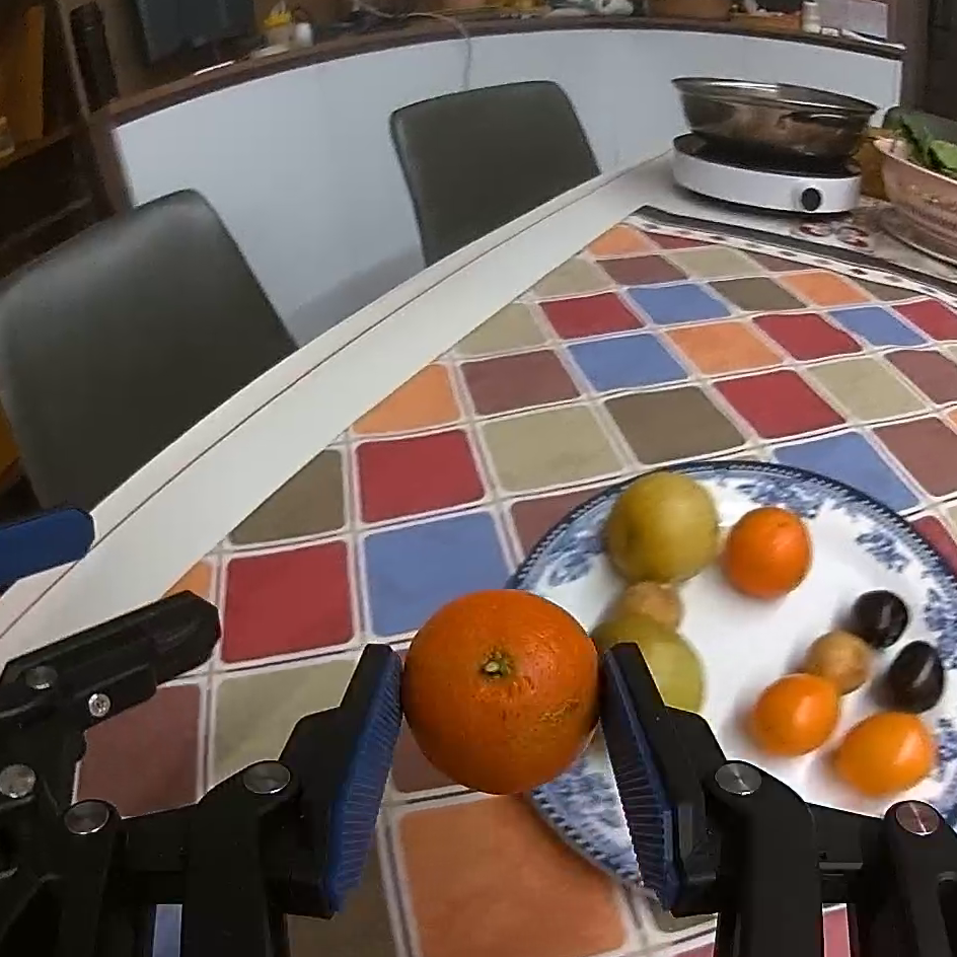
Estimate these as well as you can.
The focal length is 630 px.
Ranking the objects by how close they appear to the image's bottom edge, closest first, does the orange at (499,683) rank above the yellowish fruit at (662,532)?
(1) no (2) yes
Answer: (2)
To centre the yellowish fruit at (662,532) in the shot, which way should the camera pan, left or right?
(1) left (2) right
Answer: (2)
If the yellowish fruit at (662,532) stays put and the orange at (499,683) is nudged so they touch, which way is the orange at (499,683) nudged, right or left, as the camera sees it?
(1) right (2) left
Answer: (1)
Does the orange at (499,683) fail to be nearer the camera than the yellowish fruit at (662,532)?
(1) no (2) yes
Answer: (1)
